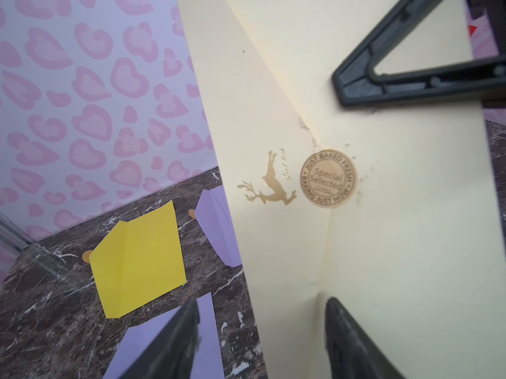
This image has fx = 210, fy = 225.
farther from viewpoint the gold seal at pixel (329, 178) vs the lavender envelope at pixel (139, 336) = the lavender envelope
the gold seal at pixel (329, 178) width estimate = 2.4cm
